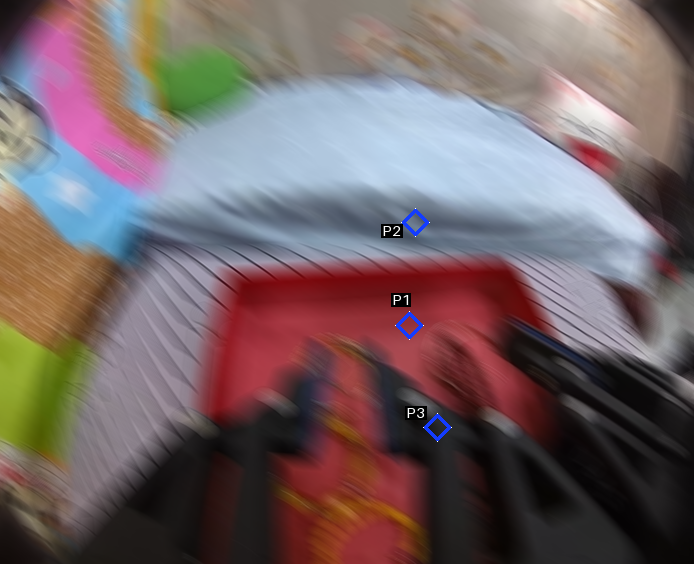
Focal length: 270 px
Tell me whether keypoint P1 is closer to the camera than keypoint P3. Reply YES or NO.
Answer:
NO.
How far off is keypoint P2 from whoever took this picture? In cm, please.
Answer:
32.6
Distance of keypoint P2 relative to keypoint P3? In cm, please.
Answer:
29.3
